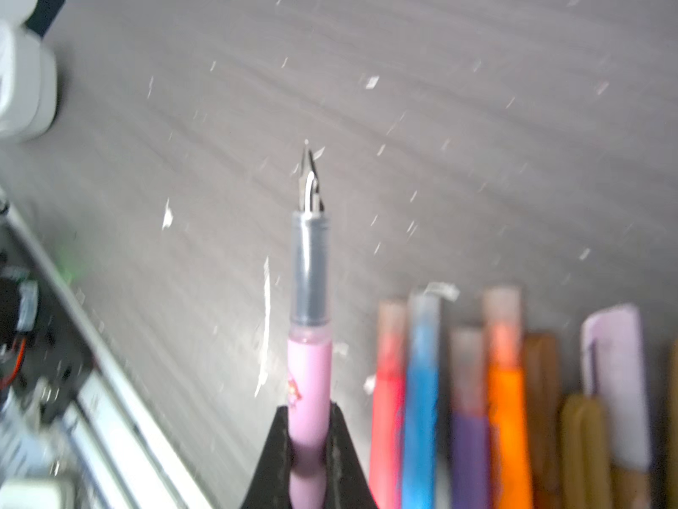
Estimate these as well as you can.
How much further away from here is the point at (61, 464) than the point at (643, 433)?
[A] 3.1 cm
[B] 5.0 cm
[C] 1.9 cm
[D] 1.2 cm
B
closer one? the point at (357, 174) / the point at (233, 70)
[A] the point at (233, 70)
[B] the point at (357, 174)
B
What is the depth value of the point at (359, 160)?
[A] 109.8 cm
[B] 33.8 cm
[C] 18.8 cm
[D] 60.9 cm
C
